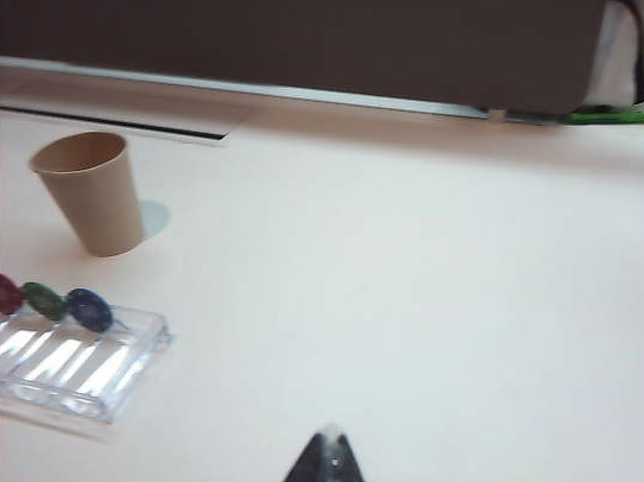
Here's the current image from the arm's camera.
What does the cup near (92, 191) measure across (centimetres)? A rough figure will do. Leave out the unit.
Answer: 7
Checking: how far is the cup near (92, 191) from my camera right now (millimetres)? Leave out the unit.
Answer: 443
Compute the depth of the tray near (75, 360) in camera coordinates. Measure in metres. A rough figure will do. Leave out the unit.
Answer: 0.39
